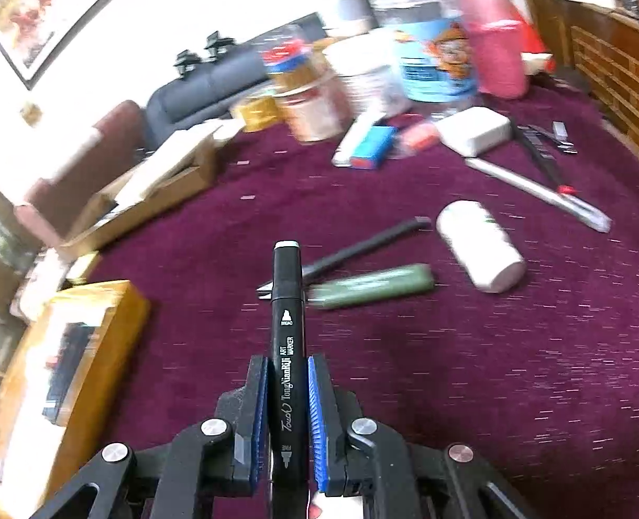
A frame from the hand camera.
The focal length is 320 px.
Q: Is the white bottle at (482,246) less than 20 inches from the camera? (Y/N)
A: Y
Q: Which one is more distant from the lens: the silver pen at (537,194) or the purple cloth at (516,401)?
A: the silver pen
Q: Can you tell me which is farther away, the yellow box at (107,349) or the green pen at (374,286)?
A: the yellow box
Q: Do you think the black pen at (364,249) or the cardboard box at (154,186) is closer to the camera?
A: the black pen
Q: How far is the surface at (273,79) from me, looking through this camera?
A: 14.2 inches
